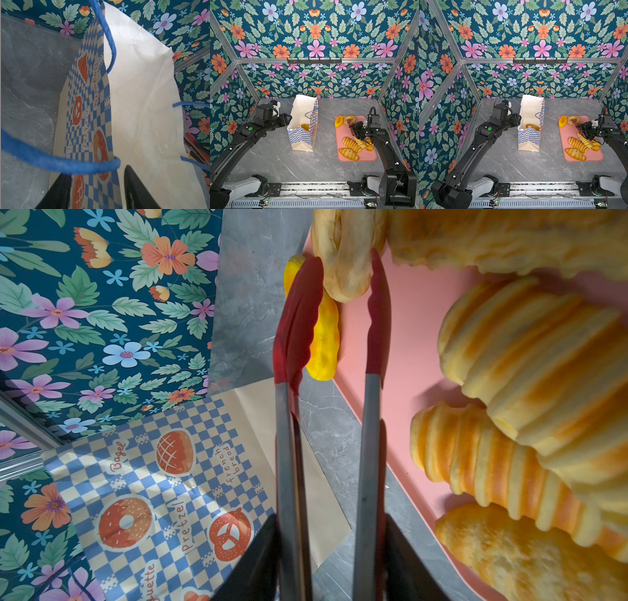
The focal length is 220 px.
Seen from the camera, the doughnut located at (346, 253) lies at a depth of 15.3 cm.
In this photo, of the surface at (179, 281) and the surface at (539, 357), the more distant one is the surface at (179, 281).
Between the surface at (264, 256) and the surface at (140, 528), the one lying at greater depth is the surface at (264, 256).
Of the surface at (517, 470) and the surface at (105, 225), the one sitting further away is the surface at (105, 225).
